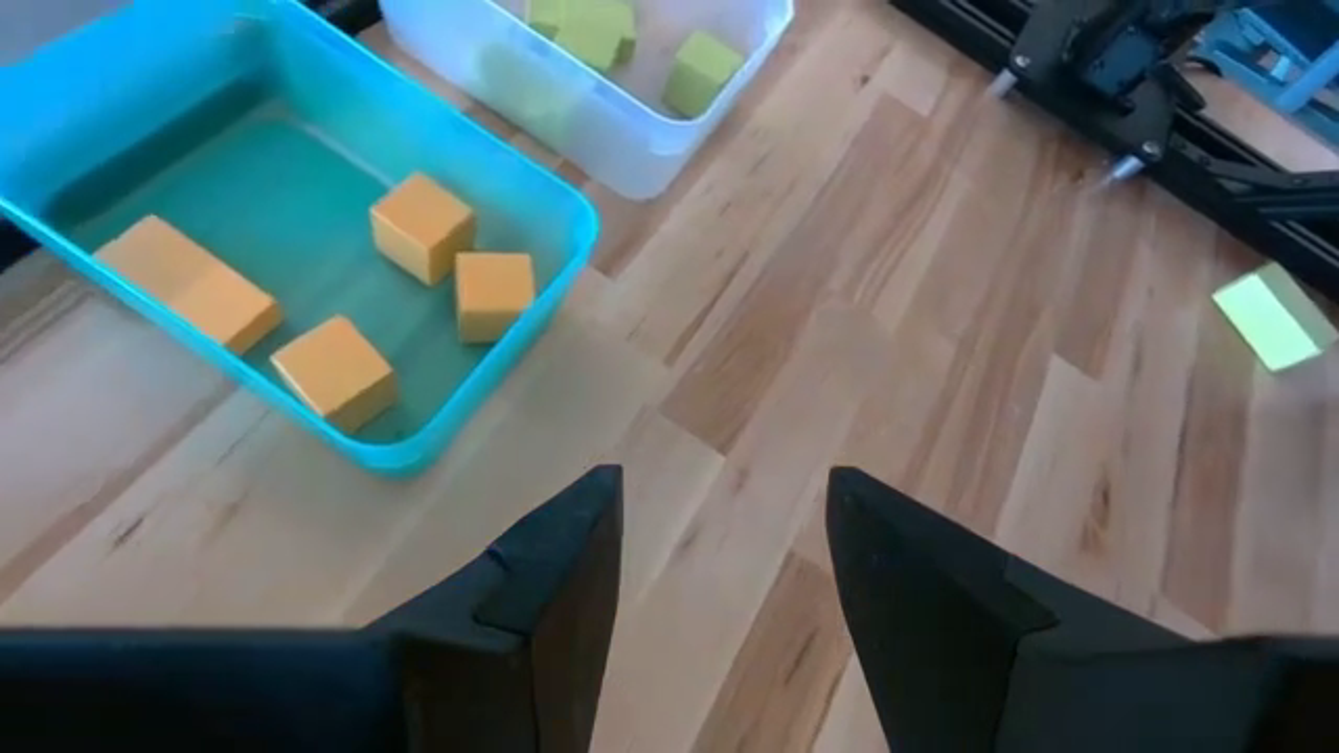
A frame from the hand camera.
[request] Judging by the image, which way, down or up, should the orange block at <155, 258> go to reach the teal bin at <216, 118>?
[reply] up
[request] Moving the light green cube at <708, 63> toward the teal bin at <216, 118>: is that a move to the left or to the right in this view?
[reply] left
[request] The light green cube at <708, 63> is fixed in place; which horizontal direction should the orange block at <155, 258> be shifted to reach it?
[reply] right
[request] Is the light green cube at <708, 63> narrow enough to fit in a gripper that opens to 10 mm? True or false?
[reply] false
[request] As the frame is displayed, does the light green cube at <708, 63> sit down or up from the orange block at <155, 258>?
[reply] up
